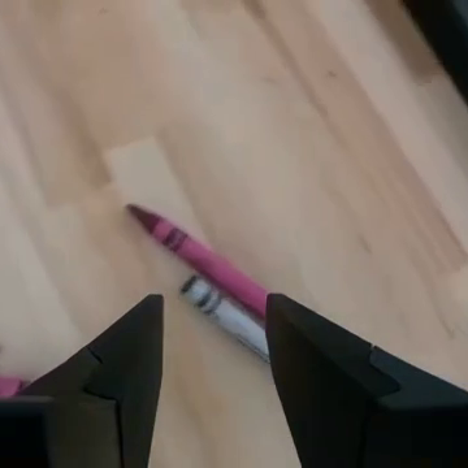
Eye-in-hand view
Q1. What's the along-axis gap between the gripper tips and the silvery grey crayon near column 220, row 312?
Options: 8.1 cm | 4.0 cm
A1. 4.0 cm

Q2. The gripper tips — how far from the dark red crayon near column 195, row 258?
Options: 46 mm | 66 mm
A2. 46 mm

